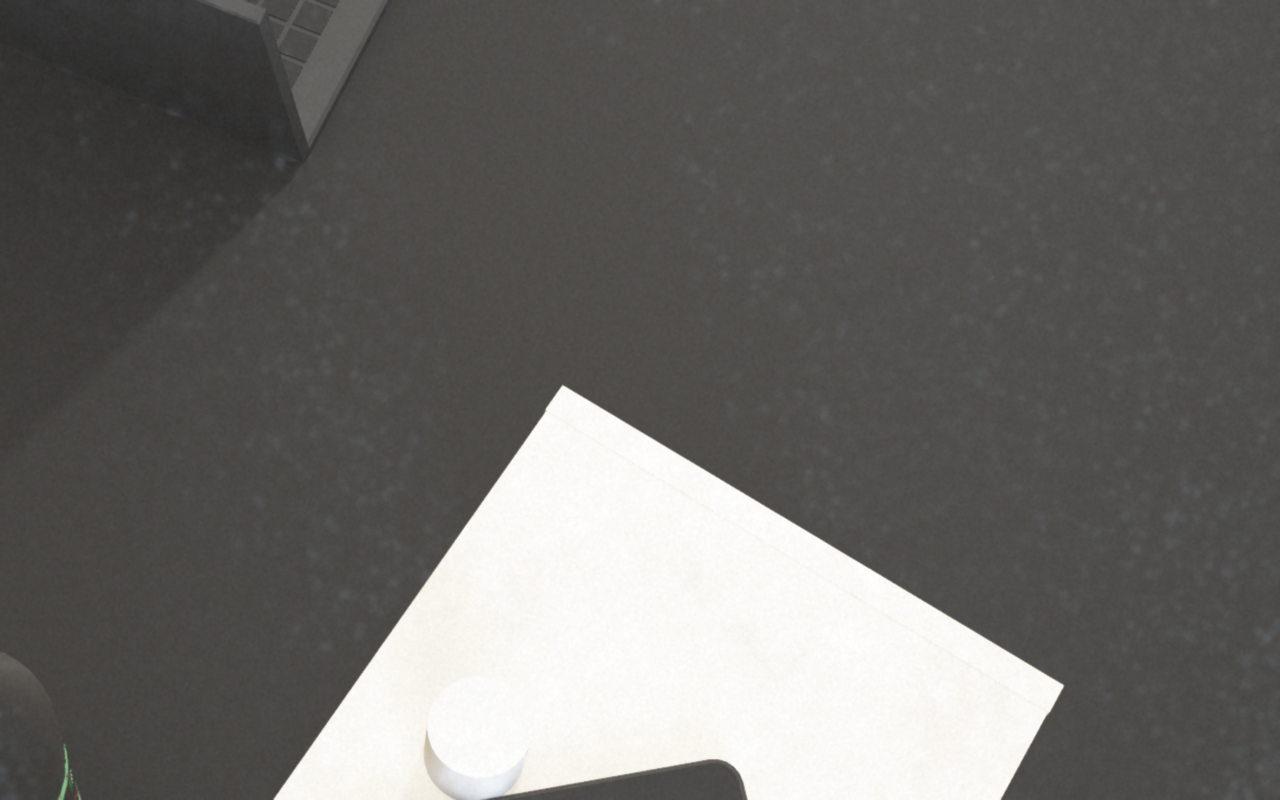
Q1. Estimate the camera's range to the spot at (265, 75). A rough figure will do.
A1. 43 inches

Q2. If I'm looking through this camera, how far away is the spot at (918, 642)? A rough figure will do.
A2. 34 inches

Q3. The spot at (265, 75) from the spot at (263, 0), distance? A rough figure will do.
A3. 7 inches

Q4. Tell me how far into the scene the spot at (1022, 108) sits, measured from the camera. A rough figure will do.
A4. 51 inches

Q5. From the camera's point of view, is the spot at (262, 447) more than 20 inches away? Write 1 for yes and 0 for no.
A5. 1

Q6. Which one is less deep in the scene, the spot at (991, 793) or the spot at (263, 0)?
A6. the spot at (991, 793)

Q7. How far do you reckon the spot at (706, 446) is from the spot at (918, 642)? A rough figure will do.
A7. 13 inches

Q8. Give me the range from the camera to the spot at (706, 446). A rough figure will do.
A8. 47 inches

